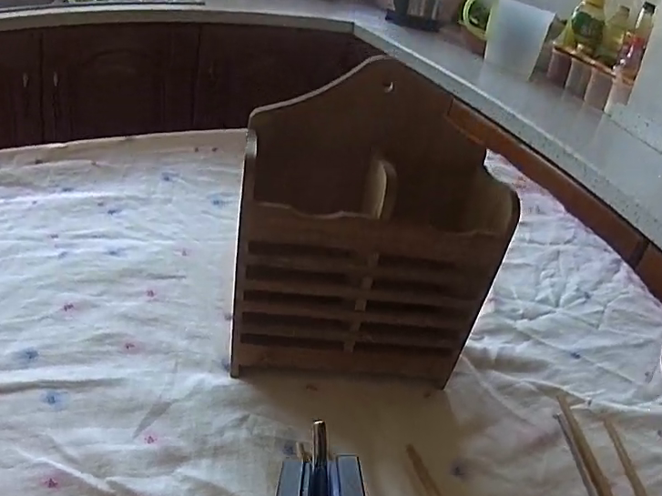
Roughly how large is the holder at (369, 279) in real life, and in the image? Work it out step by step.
Actual size ≈ 19.1 cm
Opposite edges: (369, 376), (387, 58)
Apparent size = √((387 − 369)² + (376 − 58)²) = 319 px
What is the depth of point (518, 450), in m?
0.331
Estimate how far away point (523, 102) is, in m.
0.835
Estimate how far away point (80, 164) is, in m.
0.500
